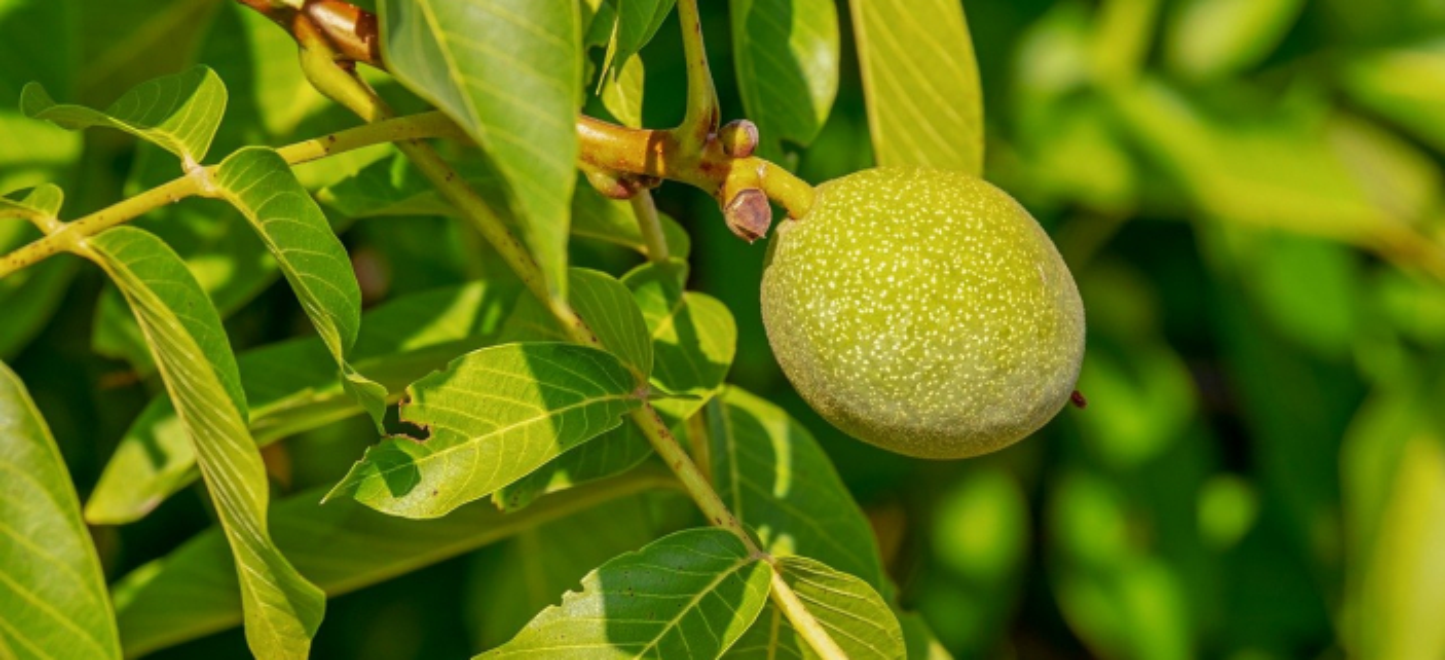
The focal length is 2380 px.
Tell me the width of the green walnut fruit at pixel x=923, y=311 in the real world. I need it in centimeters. 4.1 cm.
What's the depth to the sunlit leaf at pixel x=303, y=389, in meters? 0.414 m.
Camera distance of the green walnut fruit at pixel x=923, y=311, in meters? 0.338 m.
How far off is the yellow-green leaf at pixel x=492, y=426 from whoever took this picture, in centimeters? 33.2 cm.
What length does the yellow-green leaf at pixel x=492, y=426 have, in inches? 1.8 in.
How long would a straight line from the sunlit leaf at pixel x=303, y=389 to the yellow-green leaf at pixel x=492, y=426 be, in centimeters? 9.1 cm.
